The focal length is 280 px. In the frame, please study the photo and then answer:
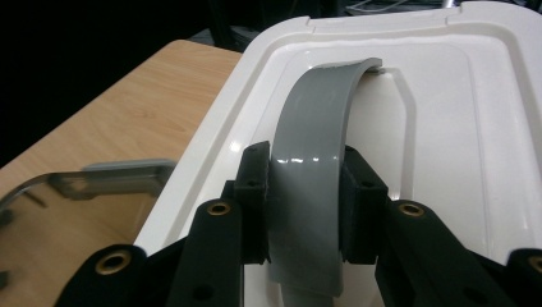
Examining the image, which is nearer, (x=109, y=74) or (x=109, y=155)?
(x=109, y=155)

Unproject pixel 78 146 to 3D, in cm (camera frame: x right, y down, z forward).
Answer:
(-30.1, -1.0, 43.3)

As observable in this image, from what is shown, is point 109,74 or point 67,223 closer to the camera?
point 67,223

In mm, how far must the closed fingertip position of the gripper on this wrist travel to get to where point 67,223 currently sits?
235

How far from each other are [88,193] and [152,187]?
64 millimetres

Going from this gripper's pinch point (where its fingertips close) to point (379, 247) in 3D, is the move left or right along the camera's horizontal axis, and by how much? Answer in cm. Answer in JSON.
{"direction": "right", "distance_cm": 2.0}

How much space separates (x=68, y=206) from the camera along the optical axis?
0.231 m

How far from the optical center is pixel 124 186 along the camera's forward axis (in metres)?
0.208

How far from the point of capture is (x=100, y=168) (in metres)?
0.212

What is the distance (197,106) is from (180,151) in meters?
0.091

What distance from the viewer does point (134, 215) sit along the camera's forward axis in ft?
0.807

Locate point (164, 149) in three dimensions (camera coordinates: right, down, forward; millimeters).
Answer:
(-151, -6, 394)

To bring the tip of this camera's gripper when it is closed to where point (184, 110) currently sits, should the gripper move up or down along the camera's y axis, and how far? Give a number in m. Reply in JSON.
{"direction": "up", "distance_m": 0.074}

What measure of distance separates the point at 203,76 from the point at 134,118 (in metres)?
0.137

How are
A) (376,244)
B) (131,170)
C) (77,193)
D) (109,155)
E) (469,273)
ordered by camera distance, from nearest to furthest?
(469,273), (376,244), (131,170), (77,193), (109,155)

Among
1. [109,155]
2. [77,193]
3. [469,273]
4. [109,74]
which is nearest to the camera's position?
[469,273]

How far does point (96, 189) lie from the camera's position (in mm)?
218

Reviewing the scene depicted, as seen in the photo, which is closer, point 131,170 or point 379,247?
point 379,247

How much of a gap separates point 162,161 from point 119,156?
0.244 meters

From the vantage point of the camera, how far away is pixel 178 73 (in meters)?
0.512

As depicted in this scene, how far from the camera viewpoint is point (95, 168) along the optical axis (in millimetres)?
215

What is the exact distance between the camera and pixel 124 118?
45.6 centimetres

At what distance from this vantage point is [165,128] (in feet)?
1.384

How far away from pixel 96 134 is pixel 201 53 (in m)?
0.244

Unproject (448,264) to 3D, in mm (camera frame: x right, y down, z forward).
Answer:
(33, 21, 51)

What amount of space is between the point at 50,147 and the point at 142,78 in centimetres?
19.1

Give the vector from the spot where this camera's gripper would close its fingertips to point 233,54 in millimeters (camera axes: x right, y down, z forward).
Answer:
(-79, -191, 407)
